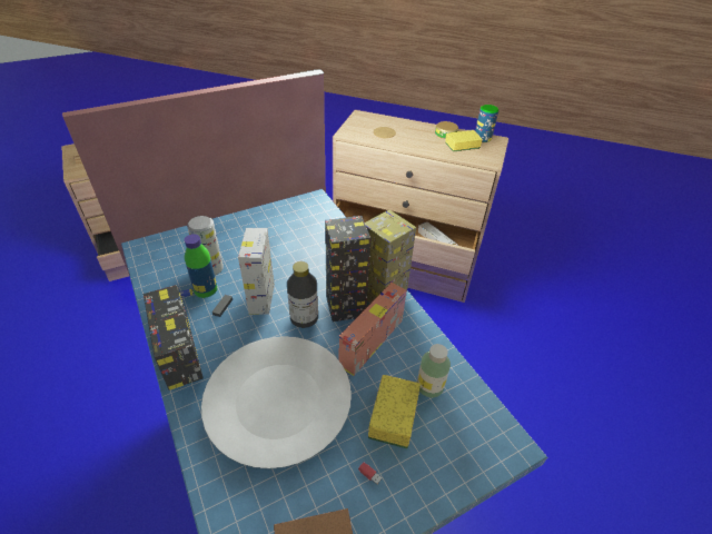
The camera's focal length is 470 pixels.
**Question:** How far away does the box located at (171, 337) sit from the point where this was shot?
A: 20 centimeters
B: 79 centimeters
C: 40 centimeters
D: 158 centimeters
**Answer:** B

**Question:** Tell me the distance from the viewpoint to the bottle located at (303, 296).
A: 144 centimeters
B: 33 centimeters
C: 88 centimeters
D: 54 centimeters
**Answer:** C

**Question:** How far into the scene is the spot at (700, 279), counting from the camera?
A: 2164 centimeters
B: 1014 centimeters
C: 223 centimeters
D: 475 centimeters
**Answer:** C

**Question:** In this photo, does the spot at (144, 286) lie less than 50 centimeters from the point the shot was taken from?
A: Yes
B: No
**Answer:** B

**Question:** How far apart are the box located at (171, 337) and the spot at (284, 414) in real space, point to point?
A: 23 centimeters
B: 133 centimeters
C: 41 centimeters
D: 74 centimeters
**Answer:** A

